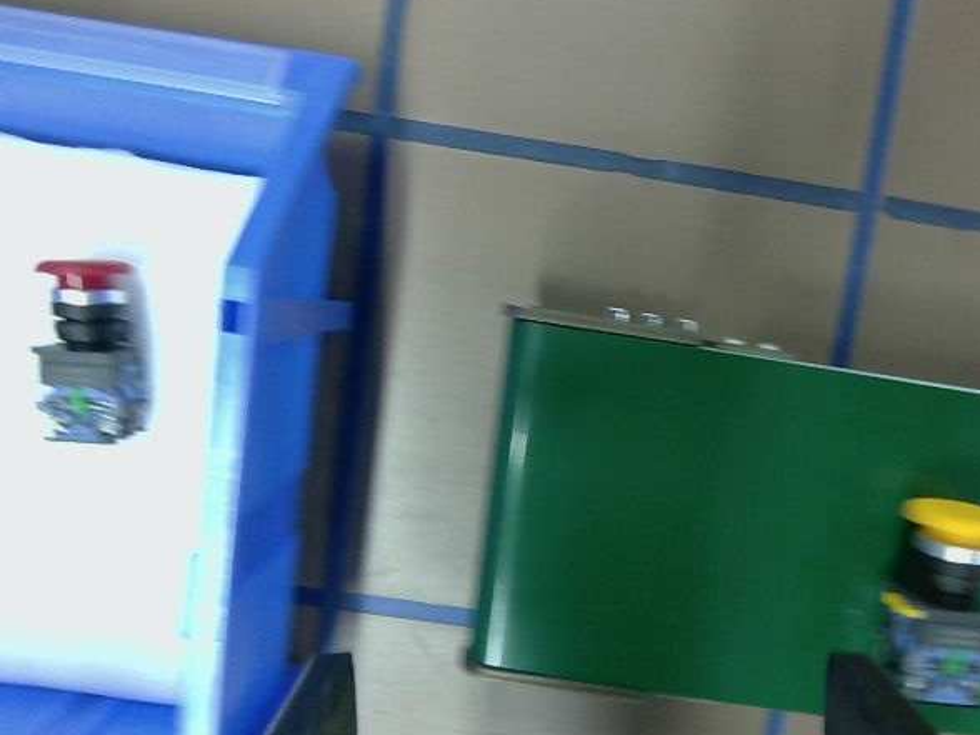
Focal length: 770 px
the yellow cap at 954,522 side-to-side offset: Right by 15cm.
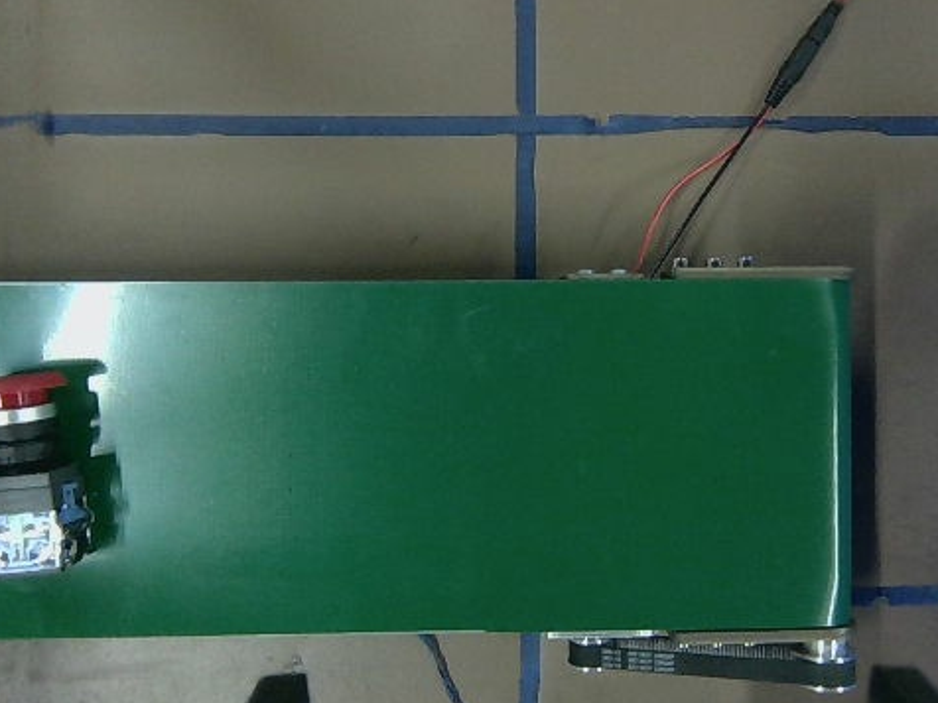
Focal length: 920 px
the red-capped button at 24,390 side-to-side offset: Left by 21cm.
